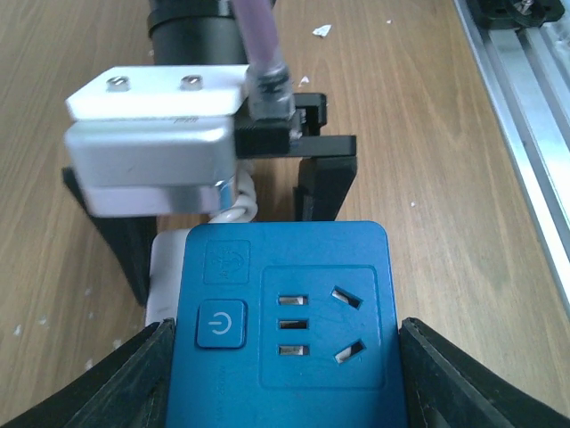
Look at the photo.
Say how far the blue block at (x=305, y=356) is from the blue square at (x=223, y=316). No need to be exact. 23 millimeters.
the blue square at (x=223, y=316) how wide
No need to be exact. 12 millimeters.
